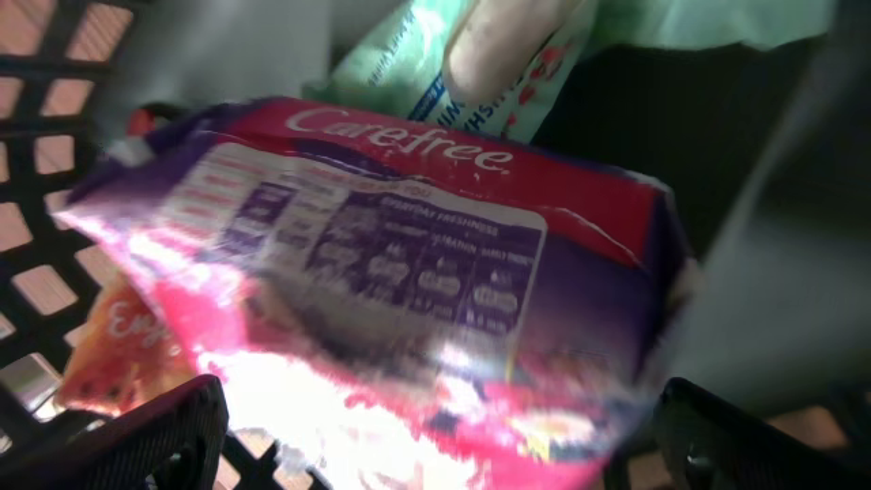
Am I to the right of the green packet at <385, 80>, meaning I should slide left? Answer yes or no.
yes
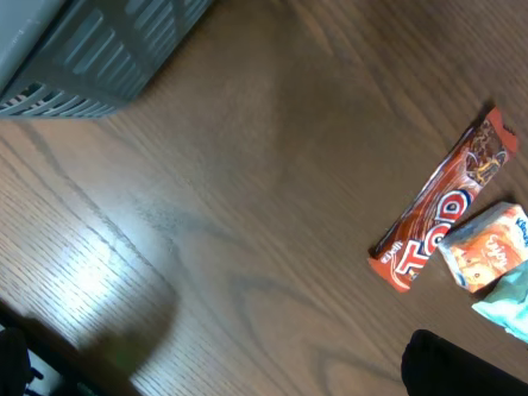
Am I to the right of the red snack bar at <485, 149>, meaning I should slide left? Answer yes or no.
no
